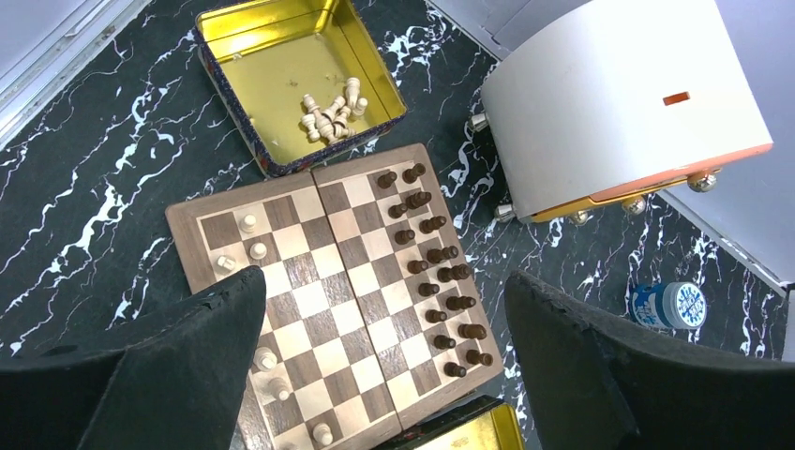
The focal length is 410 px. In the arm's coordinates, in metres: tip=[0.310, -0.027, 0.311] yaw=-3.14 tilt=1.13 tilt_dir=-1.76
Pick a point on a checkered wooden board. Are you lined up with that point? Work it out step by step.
Checkered wooden board: pixel (357, 202)
Going straight down, the gripper lands at: (281, 301)
Gap right in the image ≈ 0.074 m
Gap up in the image ≈ 0.108 m
Image right, in the arm's axes = (cos(yaw), sin(yaw)) = (cos(-3.14), sin(-3.14)) = (-1.000, -0.002)
Image up, in the arm's axes = (-sin(yaw), cos(yaw)) = (0.002, -1.000)
Move = gap right * image right + gap up * image up = 0.074 * (-1.000, -0.002) + 0.108 * (0.002, -1.000) = (-0.074, -0.108) m
Target = tip + move = (0.310, -0.027) + (-0.074, -0.108) = (0.236, -0.135) m
Distance to move = sqrt((-0.074)^2 + (-0.108)^2) = 0.131 m
Lined up (within 0.02 m)? 0.131 >= 0.02, so no
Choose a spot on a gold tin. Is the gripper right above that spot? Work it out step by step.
Gold tin: pixel (282, 47)
Going straight down, the gripper lands at: (281, 301)
Gap right in the image ≈ -0.015 m
Gap up in the image ≈ 0.287 m
Image right, in the arm's axes = (cos(yaw), sin(yaw)) = (cos(-3.14), sin(-3.14)) = (-1.000, -0.002)
Image up, in the arm's axes = (-sin(yaw), cos(yaw)) = (0.002, -1.000)
Move = gap right * image right + gap up * image up = -0.015 * (-1.000, -0.002) + 0.287 * (0.002, -1.000) = (0.016, -0.287) m
Target = tip + move = (0.310, -0.027) + (0.016, -0.287) = (0.326, -0.314) m
Distance to move = sqrt(0.016^2 + (-0.287)^2) = 0.287 m
Lined up (within 0.02 m)? 0.287 >= 0.02, so no
